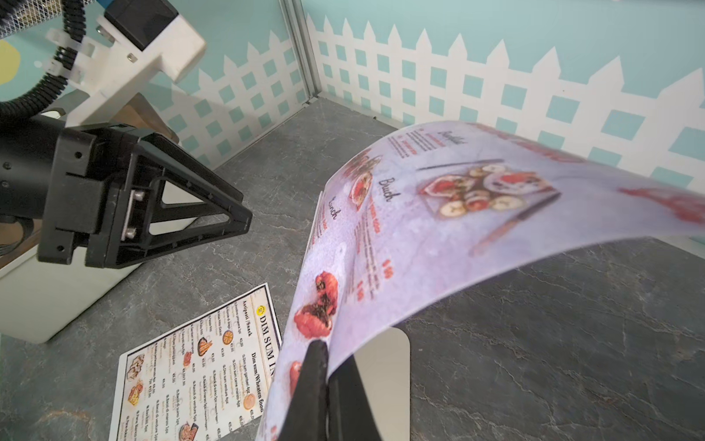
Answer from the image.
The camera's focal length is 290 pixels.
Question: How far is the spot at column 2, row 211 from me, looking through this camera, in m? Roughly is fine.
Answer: 0.15

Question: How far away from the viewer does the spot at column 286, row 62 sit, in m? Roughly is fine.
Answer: 0.67

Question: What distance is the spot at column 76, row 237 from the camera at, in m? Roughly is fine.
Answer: 0.14

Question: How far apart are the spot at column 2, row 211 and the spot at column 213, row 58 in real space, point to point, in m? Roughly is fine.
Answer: 0.52

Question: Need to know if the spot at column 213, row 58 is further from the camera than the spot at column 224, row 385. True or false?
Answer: true

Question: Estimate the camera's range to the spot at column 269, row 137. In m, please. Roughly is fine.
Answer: 0.62

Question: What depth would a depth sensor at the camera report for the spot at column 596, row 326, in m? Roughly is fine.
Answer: 0.33

